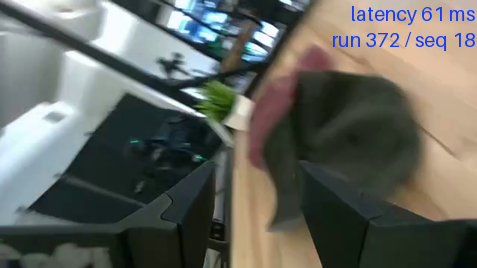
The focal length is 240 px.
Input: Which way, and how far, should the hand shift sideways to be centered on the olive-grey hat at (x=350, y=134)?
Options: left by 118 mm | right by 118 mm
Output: right by 118 mm
